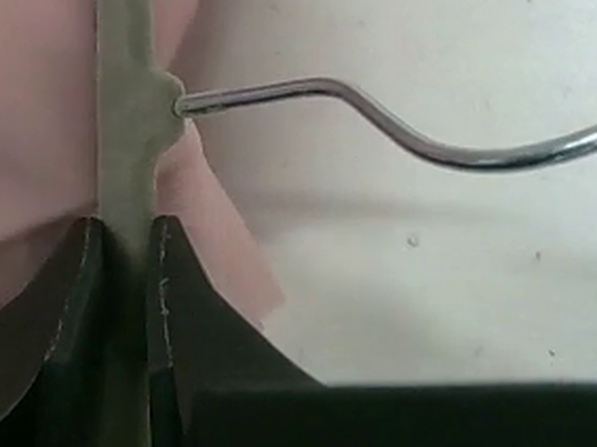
1. Next, the distance between the hook at (532, 159) and the spot at pixel (351, 325). In mm, please. If something is missing from the image, reply 'absent'.
68 mm
2. Tell me the distance between the spot at pixel (125, 279) and the spot at pixel (53, 275). In mm, please.
10 mm
3. How distant is the spot at pixel (357, 302) from the spot at pixel (353, 205), in mm?
27 mm
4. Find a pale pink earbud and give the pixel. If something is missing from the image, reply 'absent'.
absent
